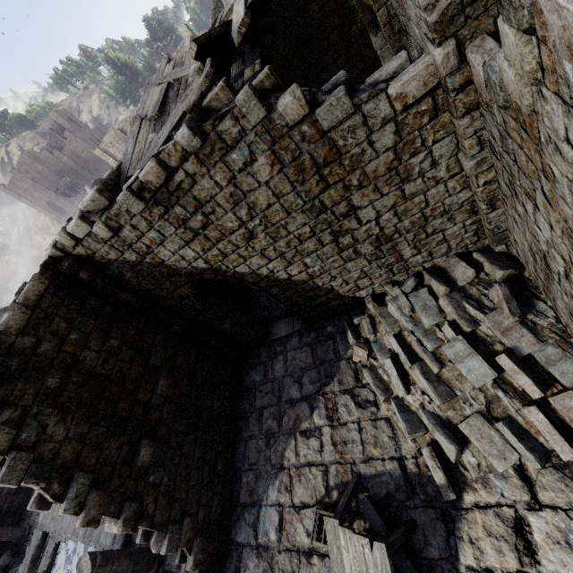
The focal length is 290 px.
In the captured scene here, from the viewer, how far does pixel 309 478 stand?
7309 mm

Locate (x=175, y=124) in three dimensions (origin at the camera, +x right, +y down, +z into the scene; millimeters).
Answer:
(-3535, -5153, 9086)

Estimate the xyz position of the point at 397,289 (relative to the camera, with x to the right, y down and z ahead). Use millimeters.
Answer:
(2809, 80, 7277)

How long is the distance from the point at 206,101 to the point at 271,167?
1522 mm

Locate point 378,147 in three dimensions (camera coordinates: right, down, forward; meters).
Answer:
(1.56, -2.36, 4.86)

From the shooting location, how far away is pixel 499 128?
3713mm

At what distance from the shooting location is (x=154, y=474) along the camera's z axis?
7.24m

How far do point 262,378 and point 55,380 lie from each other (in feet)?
18.9

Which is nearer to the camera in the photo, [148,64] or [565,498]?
[565,498]

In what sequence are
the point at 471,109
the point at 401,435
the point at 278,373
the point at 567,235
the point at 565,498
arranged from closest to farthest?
the point at 567,235
the point at 471,109
the point at 565,498
the point at 401,435
the point at 278,373

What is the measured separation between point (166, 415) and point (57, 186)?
261 ft

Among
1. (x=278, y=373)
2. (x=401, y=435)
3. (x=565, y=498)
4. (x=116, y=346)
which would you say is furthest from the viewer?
(x=278, y=373)

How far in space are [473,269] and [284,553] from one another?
787cm

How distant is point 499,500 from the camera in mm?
4965

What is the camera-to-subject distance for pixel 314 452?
7539mm

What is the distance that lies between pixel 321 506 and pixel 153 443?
4482mm

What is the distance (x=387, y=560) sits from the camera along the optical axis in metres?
4.69

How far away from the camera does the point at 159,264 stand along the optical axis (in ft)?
24.2

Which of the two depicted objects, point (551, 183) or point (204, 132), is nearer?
point (551, 183)

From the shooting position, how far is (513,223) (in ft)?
16.9

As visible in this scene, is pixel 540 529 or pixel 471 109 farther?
pixel 540 529

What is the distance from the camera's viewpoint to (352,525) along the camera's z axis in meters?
6.19

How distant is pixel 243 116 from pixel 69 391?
273 inches
